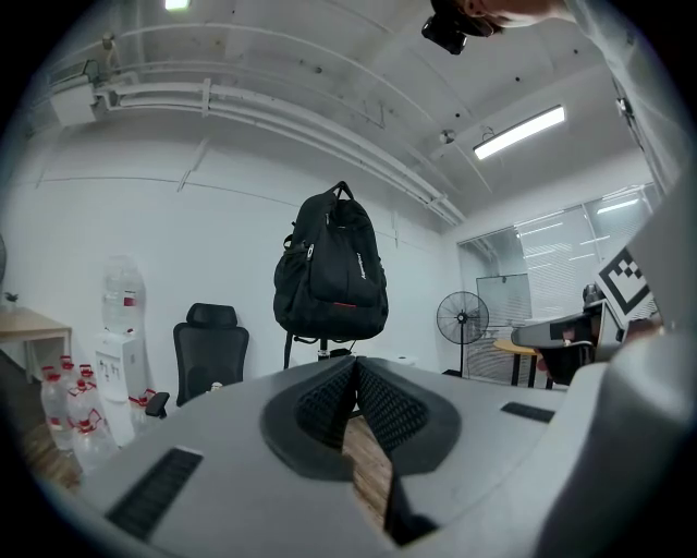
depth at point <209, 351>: 0.84 m
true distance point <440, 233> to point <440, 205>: 0.86 m
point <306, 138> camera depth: 1.27 m
